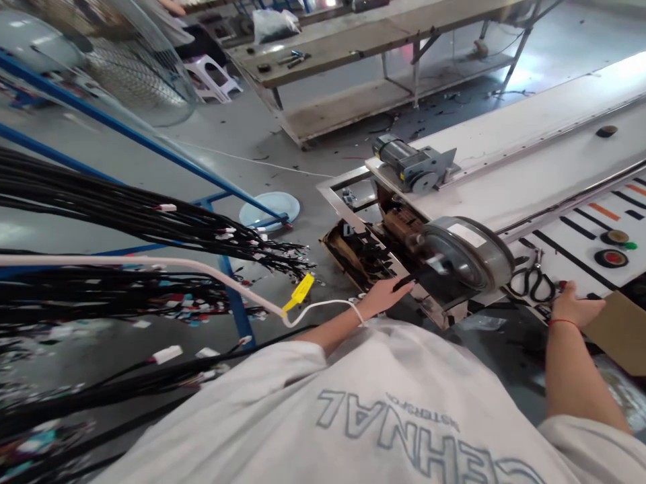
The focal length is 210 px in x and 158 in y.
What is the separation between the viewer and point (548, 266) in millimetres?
386

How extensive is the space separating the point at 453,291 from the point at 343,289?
2.291 ft

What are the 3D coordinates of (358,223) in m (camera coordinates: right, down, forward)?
(0.105, -0.072, 0.637)

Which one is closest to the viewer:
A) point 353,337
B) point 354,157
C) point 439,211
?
point 353,337

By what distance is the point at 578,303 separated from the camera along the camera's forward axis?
0.307m

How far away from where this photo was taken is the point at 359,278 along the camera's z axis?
99.9cm

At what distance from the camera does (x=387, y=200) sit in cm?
82.0

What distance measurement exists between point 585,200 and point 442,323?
0.607m

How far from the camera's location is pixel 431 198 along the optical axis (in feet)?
1.895

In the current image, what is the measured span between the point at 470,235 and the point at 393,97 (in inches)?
92.86

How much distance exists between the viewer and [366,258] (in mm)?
1102

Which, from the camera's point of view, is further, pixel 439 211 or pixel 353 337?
pixel 439 211

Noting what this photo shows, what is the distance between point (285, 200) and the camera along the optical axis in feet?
6.378

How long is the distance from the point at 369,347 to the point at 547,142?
3.021 ft

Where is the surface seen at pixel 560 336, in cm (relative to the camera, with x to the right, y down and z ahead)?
(42.2, 23.2, 28.2)

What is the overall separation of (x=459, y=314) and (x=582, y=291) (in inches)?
11.80

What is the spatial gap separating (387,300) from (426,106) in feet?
8.282

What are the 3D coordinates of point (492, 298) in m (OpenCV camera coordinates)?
(0.407, 0.188, 0.431)

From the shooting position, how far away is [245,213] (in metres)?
2.091

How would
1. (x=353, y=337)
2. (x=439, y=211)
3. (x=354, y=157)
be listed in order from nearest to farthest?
(x=353, y=337)
(x=439, y=211)
(x=354, y=157)

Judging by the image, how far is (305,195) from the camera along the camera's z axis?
189.7 cm
